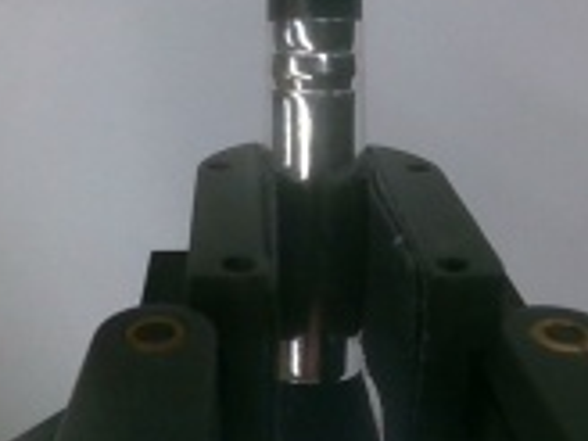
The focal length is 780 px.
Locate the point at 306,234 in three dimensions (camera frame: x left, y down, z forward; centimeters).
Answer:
(-0.1, 0.1, 8.6)

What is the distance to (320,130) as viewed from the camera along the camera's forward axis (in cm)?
8.1

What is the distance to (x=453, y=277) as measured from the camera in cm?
7.2

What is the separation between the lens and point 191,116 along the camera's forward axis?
0.628ft

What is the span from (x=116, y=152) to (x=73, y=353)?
4.9 cm

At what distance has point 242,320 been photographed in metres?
0.07

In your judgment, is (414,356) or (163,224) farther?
(163,224)

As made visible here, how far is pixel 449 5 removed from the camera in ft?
0.63

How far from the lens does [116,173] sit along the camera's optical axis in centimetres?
18.9

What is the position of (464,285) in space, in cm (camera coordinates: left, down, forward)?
(-1.5, 0.6, 7.2)

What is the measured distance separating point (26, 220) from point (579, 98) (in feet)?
0.44

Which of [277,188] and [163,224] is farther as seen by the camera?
[163,224]

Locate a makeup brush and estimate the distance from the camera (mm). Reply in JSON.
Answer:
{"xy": [310, 5], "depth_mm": 77}

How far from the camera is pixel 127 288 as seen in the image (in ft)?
0.59

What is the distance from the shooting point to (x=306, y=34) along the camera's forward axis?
0.08 meters

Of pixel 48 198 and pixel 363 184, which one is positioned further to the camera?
pixel 48 198

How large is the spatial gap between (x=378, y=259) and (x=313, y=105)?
1.8 centimetres
